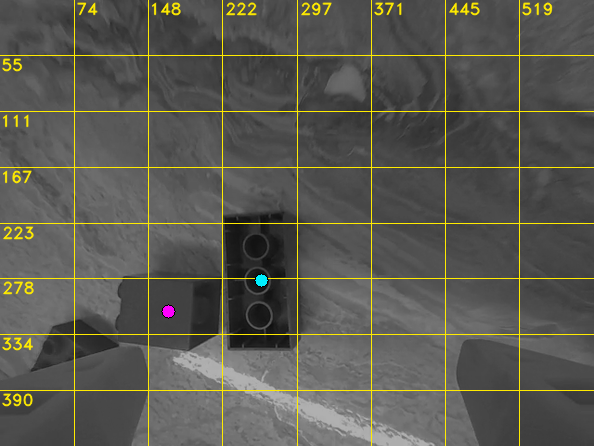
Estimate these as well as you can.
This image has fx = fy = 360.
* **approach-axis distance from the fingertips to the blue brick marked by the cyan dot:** 0.077 m
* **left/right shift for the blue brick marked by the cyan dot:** left by 0.019 m
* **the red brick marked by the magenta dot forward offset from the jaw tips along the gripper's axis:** 0.065 m
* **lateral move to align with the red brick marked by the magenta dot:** left by 0.061 m
